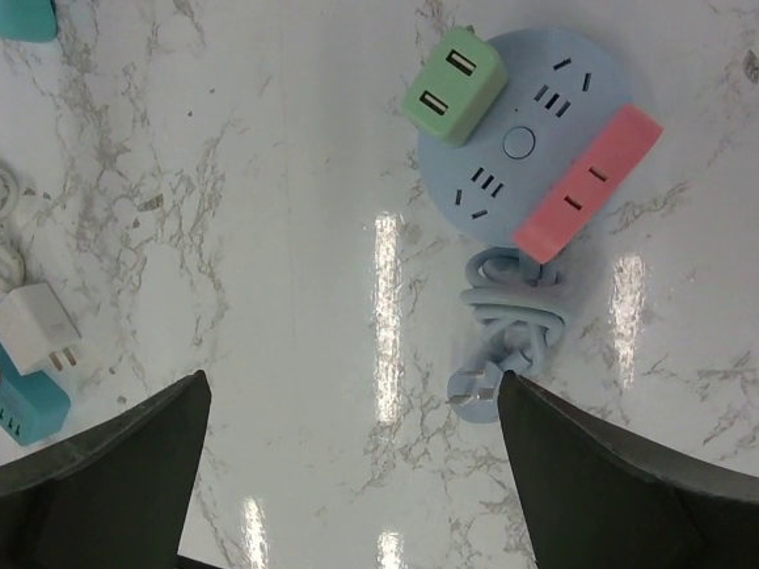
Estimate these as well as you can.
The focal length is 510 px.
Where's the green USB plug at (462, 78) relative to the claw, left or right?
Right.

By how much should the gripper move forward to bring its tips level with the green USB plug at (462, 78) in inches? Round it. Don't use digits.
Five inches.

